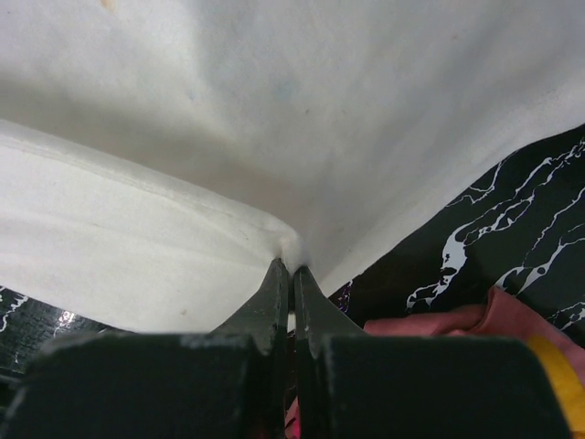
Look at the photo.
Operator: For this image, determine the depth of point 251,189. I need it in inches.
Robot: 6.7 in.
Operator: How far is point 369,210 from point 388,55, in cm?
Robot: About 7.3 cm, straight-line.
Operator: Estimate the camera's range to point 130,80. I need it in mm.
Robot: That's 138 mm.
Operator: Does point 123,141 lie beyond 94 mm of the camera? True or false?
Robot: true
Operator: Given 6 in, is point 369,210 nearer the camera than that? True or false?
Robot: false
